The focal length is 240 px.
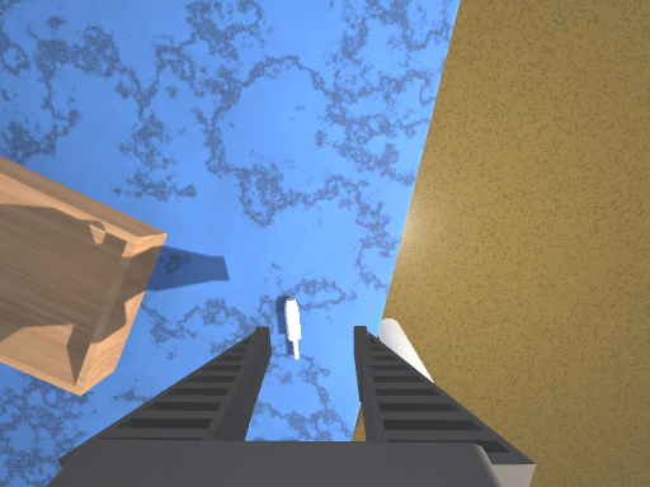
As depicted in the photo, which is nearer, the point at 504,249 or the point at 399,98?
the point at 399,98

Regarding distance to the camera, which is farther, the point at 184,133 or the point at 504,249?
the point at 504,249

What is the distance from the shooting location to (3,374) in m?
0.207

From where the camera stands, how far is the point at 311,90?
171 millimetres

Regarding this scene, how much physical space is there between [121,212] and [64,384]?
0.427 feet

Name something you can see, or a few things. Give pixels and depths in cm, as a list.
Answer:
- plug (292, 324): 18.4 cm

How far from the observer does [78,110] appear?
0.176 m

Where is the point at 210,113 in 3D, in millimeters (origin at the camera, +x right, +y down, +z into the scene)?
(-83, -94, 175)

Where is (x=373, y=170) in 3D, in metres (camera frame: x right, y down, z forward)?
(0.036, -0.053, 0.178)

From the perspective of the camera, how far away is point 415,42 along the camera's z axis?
165 millimetres

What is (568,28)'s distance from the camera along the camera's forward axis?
795mm

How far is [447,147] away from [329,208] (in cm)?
85.5

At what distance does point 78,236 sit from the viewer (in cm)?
18.6

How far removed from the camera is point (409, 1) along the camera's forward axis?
0.532 ft

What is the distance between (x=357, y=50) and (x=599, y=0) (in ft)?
4.080

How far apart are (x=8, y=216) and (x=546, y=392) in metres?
1.508

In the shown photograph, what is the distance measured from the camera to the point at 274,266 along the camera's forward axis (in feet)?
0.620
